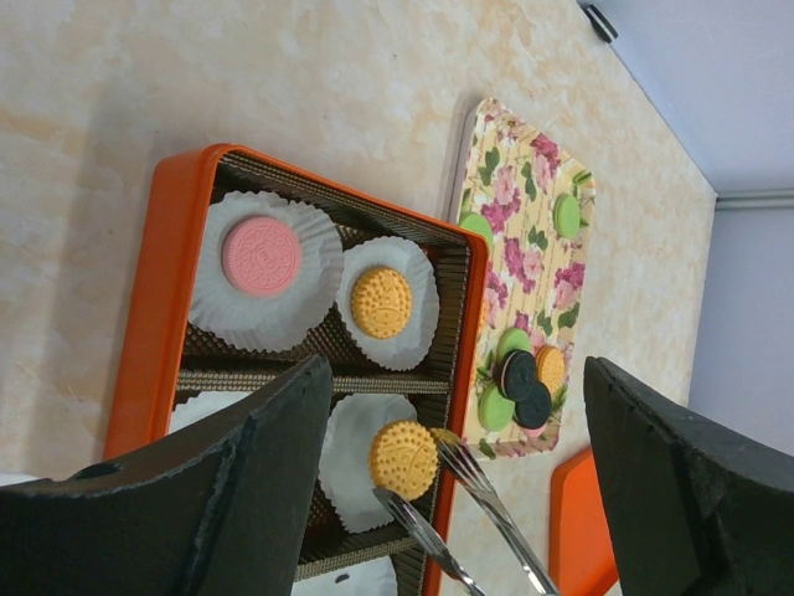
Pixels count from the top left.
> In the picture, would the orange cookie at x=405, y=460 be moved right or left to get to the pink cookie at x=262, y=257?
left
> Out of reach or not: with a 0.14 metres straight-line reach from the fingertips, is the paper liner at x=262, y=323 out of reach?
yes
> Starting from the orange cookie at x=405, y=460, which way in the image do you go to reach the paper liner at x=262, y=323: up or down?
up
> In the wrist camera image, which vertical direction is the pink cookie at x=262, y=257 from the orange cookie at x=405, y=460? Reply with down or up.
up
